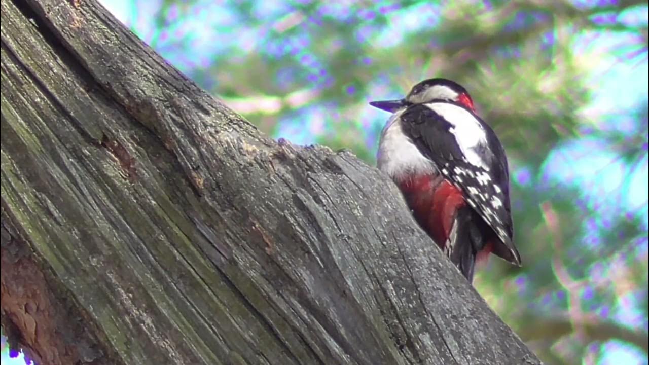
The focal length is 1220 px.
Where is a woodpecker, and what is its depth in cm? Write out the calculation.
Location: (449, 171)
Edge pixels: (412, 87), (512, 263)
Apparent size = √((512 − 412)² + (263 − 87)²) = 202 px
True size ≈ 13.0 cm
Distance from the camera = focal length × true size ÷ apparent size = 1220 × 13.0 ÷ 202 = 78.5 cm
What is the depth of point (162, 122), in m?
0.51
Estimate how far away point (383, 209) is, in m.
0.54
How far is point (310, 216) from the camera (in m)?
0.51
